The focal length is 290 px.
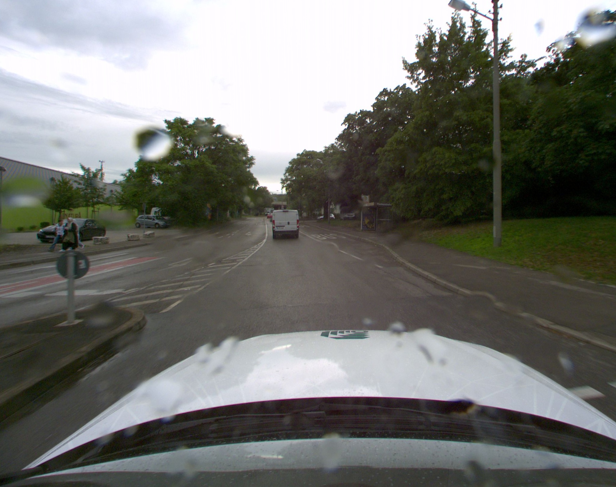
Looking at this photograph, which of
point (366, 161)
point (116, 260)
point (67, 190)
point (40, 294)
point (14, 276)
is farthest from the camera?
point (67, 190)

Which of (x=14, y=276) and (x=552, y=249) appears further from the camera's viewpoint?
(x=14, y=276)

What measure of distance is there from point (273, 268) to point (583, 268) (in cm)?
851

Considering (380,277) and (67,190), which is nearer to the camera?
(380,277)

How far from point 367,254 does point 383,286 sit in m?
6.12

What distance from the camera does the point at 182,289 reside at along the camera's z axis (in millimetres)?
7391

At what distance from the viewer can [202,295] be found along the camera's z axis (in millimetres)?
6743

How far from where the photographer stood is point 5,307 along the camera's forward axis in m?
6.71

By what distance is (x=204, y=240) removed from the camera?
76.2 ft

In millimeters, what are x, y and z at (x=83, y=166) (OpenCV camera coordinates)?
(-28058, -9731, 39693)

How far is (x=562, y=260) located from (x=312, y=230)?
2559 cm

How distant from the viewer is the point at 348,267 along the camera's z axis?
31.1 ft

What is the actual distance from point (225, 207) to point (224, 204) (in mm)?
7709

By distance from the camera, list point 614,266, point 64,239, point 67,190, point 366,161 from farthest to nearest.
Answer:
1. point 67,190
2. point 366,161
3. point 64,239
4. point 614,266

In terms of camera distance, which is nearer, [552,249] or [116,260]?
[552,249]

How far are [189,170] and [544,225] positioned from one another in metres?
39.5

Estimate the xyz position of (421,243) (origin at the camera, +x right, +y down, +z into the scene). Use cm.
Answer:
(614, 2, 1498)

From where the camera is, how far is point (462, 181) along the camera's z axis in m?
15.4

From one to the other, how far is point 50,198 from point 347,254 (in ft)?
112

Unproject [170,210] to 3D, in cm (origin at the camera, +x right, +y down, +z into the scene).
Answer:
(-1620, -402, 3691)

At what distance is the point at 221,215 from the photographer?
55.4m

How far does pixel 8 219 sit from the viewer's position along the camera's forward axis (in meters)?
34.4

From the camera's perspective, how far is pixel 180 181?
1389 inches
